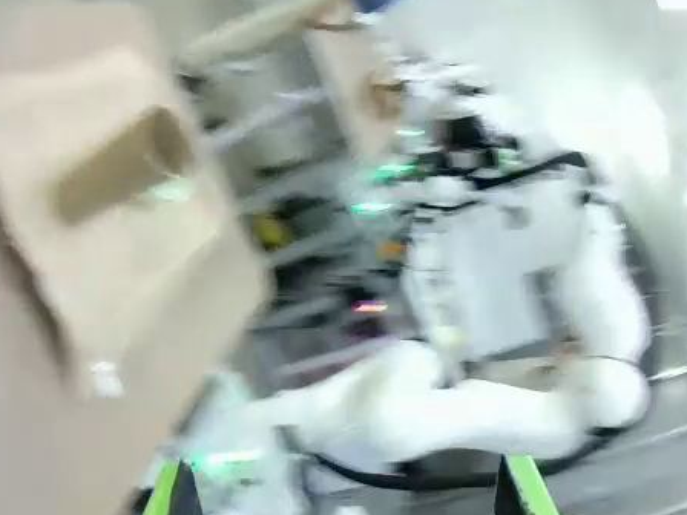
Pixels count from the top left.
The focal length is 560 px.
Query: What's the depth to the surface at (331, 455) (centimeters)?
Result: Approx. 85.0 cm.
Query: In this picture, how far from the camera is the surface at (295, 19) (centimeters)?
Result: Approx. 237.8 cm.
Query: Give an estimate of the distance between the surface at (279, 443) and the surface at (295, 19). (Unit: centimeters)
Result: Approx. 205.0 cm.
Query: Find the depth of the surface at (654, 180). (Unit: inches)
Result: Approx. 178.7 in.
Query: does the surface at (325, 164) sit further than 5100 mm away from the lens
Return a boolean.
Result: False
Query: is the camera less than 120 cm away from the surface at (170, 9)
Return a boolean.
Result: False
